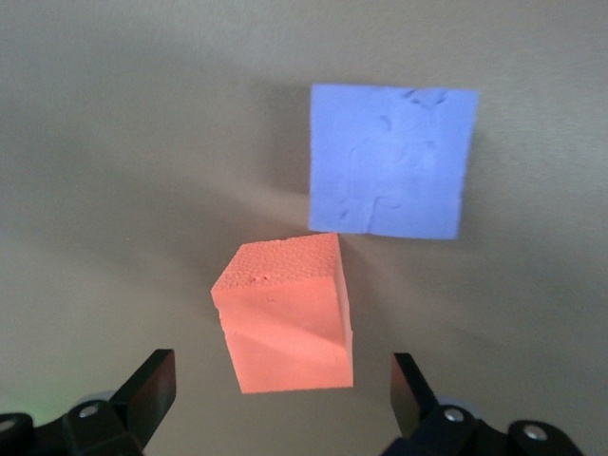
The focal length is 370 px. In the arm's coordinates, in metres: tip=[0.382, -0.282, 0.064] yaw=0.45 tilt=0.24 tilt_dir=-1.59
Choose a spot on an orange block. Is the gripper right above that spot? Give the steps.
Orange block: pixel (279, 296)
Where the gripper would land: (289, 350)
Error right in the picture ≈ -0.004 m
Error up in the picture ≈ 0.029 m
Picture right, in the arm's axes = (cos(yaw), sin(yaw)) = (cos(0.45), sin(0.45)) = (0.900, 0.435)
Picture up, in the arm's axes = (-sin(yaw), cos(yaw)) = (-0.435, 0.900)
Move = error right * picture right + error up * picture up = -0.004 * (0.900, 0.435) + 0.029 * (-0.435, 0.900) = (-0.016, 0.024) m
New position = tip + move = (0.382, -0.282) + (-0.016, 0.024) = (0.366, -0.258) m
Distance to move = sqrt((-0.016)^2 + 0.024^2) = 0.029 m
Lined up (within 0.02 m)? 0.029 >= 0.02, so no
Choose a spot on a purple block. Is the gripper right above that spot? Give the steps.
Purple block: pixel (389, 146)
Where the gripper would land: (289, 350)
Error right in the picture ≈ 0.043 m
Error up in the picture ≈ 0.096 m
Picture right, in the arm's axes = (cos(yaw), sin(yaw)) = (cos(0.45), sin(0.45)) = (0.900, 0.435)
Picture up, in the arm's axes = (-sin(yaw), cos(yaw)) = (-0.435, 0.900)
Move = error right * picture right + error up * picture up = 0.043 * (0.900, 0.435) + 0.096 * (-0.435, 0.900) = (-0.003, 0.105) m
New position = tip + move = (0.382, -0.282) + (-0.003, 0.105) = (0.379, -0.177) m
Distance to move = sqrt((-0.003)^2 + 0.105^2) = 0.105 m
Lined up (within 0.02 m)? 0.105 >= 0.02, so no
